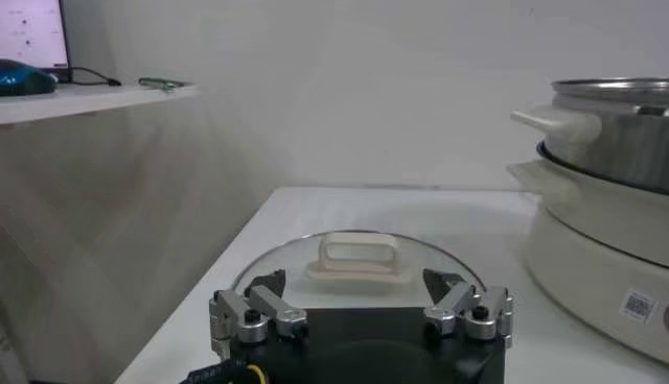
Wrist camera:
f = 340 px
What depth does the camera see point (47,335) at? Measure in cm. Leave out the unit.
96.0
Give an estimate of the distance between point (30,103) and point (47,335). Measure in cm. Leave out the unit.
95.4
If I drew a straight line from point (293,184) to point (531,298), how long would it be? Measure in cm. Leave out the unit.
48.9
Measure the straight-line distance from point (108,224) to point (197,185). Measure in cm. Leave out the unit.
26.1
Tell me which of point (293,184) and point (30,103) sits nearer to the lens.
point (30,103)
